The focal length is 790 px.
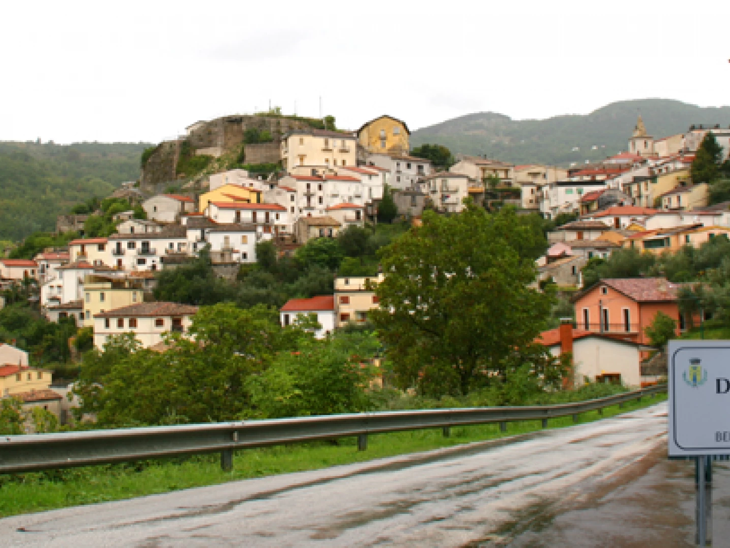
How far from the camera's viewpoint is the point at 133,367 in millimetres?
38211

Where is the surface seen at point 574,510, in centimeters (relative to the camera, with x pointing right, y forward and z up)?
(188, 707, -212)

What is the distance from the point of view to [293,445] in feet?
44.1

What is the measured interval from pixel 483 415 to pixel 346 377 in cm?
384

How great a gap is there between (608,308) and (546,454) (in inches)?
1955

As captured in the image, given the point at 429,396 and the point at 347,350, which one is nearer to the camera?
the point at 347,350

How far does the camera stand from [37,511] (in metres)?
7.40

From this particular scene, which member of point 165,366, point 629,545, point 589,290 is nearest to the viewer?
point 629,545

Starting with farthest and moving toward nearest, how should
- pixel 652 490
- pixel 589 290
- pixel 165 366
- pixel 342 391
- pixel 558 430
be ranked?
1. pixel 589 290
2. pixel 165 366
3. pixel 558 430
4. pixel 342 391
5. pixel 652 490

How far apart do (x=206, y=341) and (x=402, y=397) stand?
17.5 metres

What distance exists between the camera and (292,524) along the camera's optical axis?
21.5ft

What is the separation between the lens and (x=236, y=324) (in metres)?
36.8

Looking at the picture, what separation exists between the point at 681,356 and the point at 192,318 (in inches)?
1314

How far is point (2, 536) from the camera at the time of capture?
615 centimetres

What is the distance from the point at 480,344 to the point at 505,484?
19537mm

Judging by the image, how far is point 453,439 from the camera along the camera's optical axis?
15.9 metres

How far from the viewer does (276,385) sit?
600 inches

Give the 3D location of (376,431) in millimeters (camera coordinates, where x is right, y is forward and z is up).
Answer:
(203, 13382, -2658)

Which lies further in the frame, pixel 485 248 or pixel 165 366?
pixel 165 366

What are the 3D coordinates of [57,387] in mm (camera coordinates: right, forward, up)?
(-28296, 73770, -10436)

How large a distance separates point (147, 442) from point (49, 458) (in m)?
1.27

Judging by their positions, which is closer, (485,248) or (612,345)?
(485,248)

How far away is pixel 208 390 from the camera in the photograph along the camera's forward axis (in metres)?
32.8
